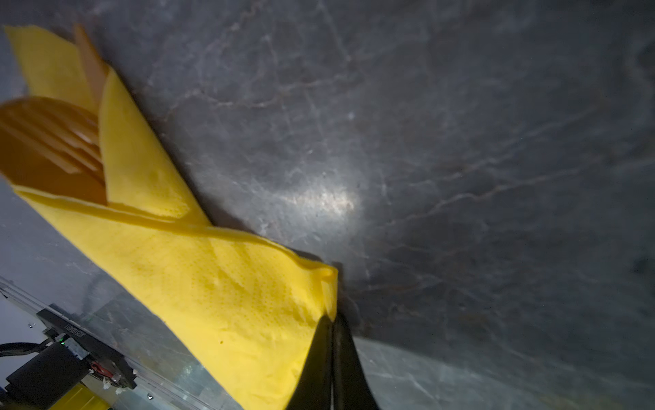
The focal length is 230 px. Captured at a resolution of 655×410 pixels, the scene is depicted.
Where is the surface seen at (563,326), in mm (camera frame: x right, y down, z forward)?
(63, 33, 62)

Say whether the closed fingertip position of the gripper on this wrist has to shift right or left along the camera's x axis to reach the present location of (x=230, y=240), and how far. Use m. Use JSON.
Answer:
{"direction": "left", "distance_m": 0.038}

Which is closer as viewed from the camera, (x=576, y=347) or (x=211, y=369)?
(x=576, y=347)

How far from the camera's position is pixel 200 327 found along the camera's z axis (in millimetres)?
115

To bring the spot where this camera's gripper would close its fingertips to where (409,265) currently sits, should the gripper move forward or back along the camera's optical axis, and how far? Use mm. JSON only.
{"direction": "back", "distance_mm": 23}

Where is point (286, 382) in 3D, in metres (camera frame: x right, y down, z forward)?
(-0.023, 0.091, 0.120)

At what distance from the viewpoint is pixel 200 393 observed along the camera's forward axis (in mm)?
225

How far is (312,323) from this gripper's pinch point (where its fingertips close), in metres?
0.007

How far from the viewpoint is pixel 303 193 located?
75 millimetres

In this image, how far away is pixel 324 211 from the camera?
0.244 ft

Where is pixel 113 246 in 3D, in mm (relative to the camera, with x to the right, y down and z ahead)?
(-94, 20, 99)

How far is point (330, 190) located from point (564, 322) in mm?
71

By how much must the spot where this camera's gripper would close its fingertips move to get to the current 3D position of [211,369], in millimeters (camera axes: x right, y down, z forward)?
(-71, 46, 43)

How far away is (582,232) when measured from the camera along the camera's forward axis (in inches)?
2.01

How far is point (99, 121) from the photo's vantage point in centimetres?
8.0

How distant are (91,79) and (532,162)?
0.441 feet

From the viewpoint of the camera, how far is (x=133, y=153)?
83 mm

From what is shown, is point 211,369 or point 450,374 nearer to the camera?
point 450,374

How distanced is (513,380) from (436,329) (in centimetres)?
2.8

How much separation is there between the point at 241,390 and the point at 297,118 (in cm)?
15.8

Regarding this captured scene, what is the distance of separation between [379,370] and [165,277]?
0.10 metres

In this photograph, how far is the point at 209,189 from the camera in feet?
0.30

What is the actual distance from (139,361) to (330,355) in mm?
321

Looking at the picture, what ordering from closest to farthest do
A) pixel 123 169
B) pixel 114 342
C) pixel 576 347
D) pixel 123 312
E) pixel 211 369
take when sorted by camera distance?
pixel 576 347 < pixel 123 169 < pixel 211 369 < pixel 123 312 < pixel 114 342

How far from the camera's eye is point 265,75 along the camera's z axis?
0.06 meters

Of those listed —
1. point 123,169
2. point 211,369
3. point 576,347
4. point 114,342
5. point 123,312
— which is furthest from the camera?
point 114,342
